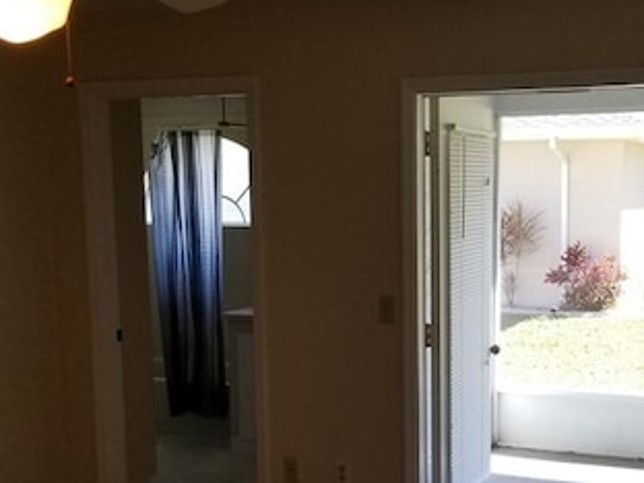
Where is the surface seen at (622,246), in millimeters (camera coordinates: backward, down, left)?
(-9336, 41, -2970)

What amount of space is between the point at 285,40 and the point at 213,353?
3.49 m

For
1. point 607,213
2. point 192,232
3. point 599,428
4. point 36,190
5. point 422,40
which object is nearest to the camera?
point 422,40

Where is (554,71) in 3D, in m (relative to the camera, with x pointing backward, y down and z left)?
(-3.58, -0.63, -0.86)

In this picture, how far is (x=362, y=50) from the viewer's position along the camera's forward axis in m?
3.94

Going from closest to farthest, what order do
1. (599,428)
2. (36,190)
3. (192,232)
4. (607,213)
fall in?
(36,190) < (599,428) < (192,232) < (607,213)

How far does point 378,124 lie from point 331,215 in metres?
0.42

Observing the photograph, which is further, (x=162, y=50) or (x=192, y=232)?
(x=192, y=232)

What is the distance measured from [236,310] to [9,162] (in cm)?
247

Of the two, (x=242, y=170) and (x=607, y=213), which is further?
(x=607, y=213)

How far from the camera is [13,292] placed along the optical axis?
4.55m

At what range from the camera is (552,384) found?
6492 mm

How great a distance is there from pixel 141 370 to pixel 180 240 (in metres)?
2.20

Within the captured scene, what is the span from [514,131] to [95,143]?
4136mm

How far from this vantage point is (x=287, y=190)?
4.10m

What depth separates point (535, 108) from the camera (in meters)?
5.30

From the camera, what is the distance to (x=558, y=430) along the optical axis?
6068 millimetres

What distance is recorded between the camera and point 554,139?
8.68 meters

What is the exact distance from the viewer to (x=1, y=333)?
14.7 feet

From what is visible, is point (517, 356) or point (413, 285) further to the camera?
point (517, 356)

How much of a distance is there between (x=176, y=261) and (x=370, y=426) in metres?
3.38

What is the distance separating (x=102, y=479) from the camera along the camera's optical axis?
4.64 meters

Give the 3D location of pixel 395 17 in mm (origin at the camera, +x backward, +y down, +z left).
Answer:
(-3879, -873, -294)
